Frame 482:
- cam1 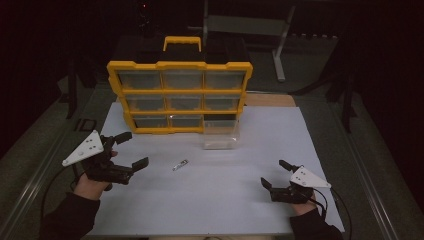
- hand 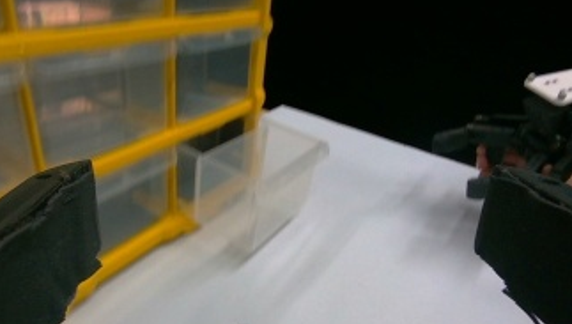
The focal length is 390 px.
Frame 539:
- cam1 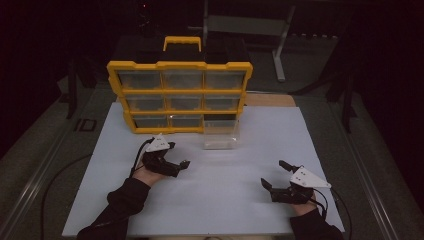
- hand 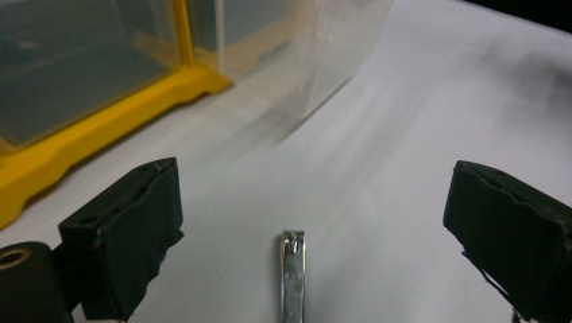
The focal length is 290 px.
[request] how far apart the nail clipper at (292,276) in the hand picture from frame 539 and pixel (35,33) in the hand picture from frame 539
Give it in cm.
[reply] 15.8
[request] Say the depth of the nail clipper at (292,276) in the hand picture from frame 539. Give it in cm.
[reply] 13.5
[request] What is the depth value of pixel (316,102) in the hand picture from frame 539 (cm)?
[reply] 19.1
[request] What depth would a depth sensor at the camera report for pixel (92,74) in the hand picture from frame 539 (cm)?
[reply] 15.8
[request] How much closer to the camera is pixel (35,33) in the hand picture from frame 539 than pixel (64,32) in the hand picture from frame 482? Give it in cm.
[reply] 9.8
